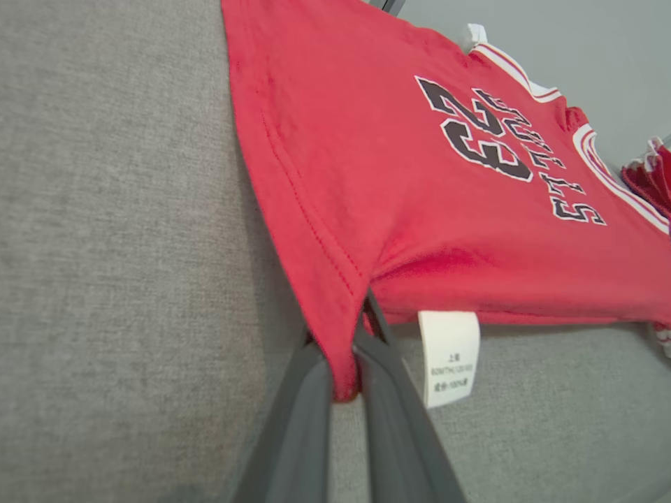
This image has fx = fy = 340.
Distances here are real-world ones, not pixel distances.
line length point column 120, row 150 to point column 413, row 200	11.1cm.
viewer distance to point column 120, row 150	11.7cm.
point column 87, row 111 camera depth	11.9cm.
point column 251, row 322 observed depth	11.1cm.
measured distance point column 87, row 111 to point column 92, row 154	1.9cm.
measured distance point column 502, row 124 to point column 251, row 322	23.4cm.
more remote of point column 92, row 154 and point column 502, row 124	Point column 502, row 124.
